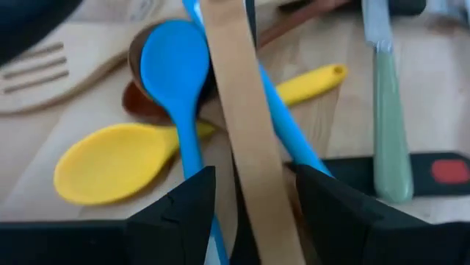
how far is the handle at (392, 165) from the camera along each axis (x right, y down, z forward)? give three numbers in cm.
8.4, 1.7, 12.7
